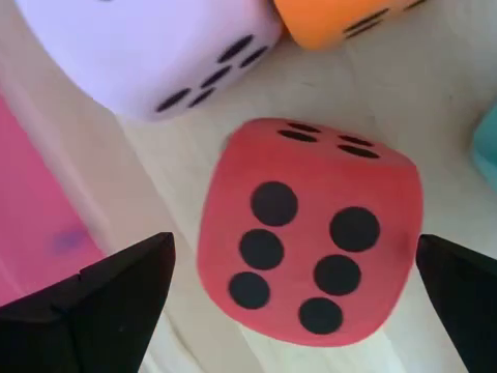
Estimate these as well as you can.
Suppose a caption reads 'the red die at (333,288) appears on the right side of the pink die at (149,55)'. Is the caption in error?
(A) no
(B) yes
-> (A) no
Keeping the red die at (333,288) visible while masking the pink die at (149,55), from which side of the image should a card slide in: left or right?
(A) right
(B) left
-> (B) left
